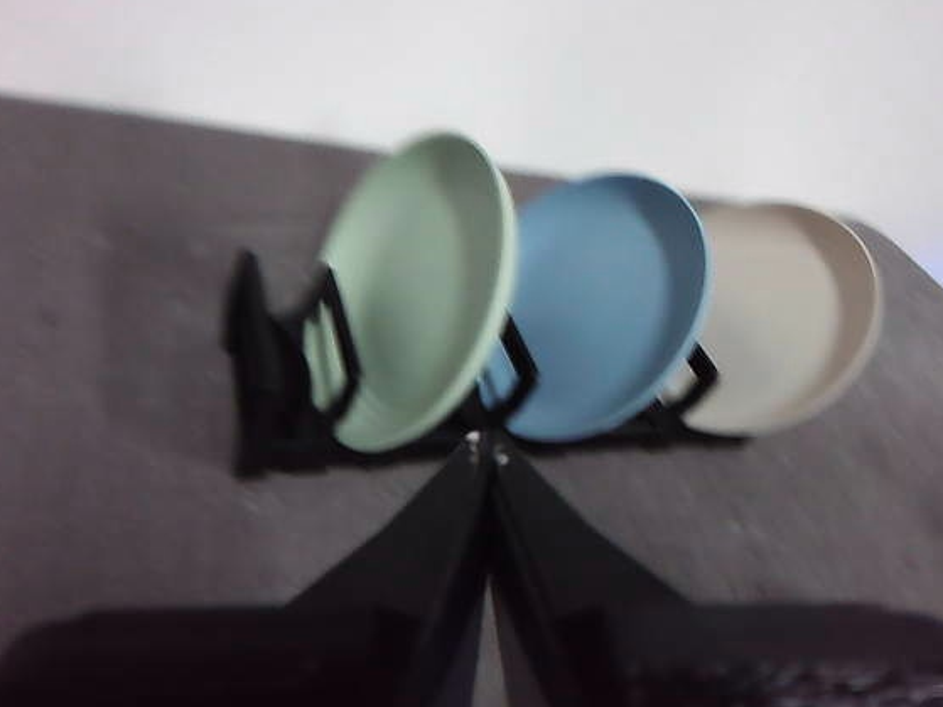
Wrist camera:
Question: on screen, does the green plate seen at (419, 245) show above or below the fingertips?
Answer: Above.

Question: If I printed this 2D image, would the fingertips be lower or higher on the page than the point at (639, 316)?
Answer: Lower.

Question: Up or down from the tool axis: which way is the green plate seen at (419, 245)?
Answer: Down.

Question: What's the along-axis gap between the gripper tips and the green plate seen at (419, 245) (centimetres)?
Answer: Approx. 36.5 centimetres.

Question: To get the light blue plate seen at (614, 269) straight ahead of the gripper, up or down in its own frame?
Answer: Down.

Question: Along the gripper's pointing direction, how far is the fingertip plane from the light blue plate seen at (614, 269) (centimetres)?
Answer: Approx. 40.5 centimetres.

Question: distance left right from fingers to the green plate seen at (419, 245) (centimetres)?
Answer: Left by 4.4 centimetres.

